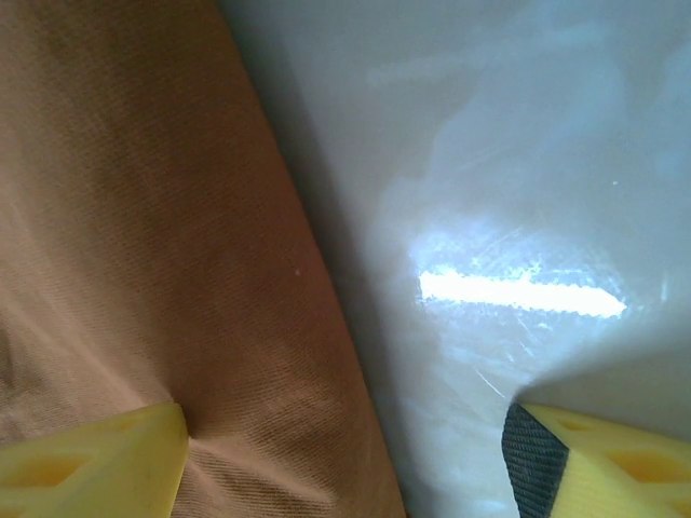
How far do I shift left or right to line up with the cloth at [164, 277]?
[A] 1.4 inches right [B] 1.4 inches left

B

